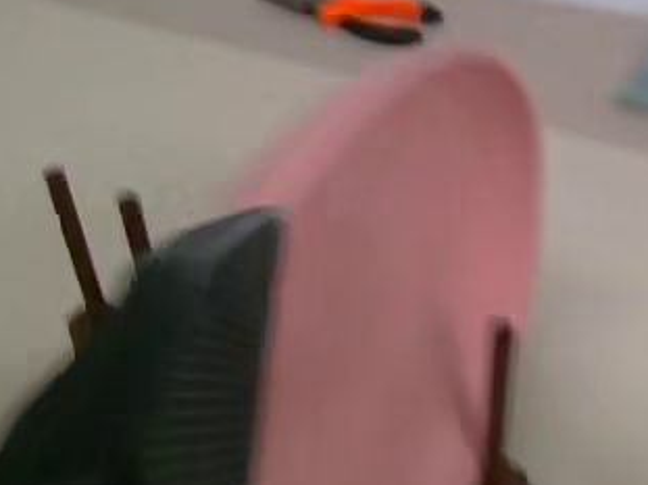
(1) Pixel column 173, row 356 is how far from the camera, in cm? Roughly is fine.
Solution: 7 cm or so.
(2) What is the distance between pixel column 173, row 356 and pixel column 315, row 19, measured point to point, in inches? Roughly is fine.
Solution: Roughly 24 in.
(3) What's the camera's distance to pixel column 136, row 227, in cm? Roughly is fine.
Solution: Somewhere near 32 cm.
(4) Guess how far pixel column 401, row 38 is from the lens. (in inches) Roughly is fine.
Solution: I'd say 24 in.
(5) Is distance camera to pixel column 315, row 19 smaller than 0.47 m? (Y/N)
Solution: N
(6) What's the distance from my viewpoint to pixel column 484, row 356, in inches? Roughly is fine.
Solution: Roughly 11 in from the viewpoint.
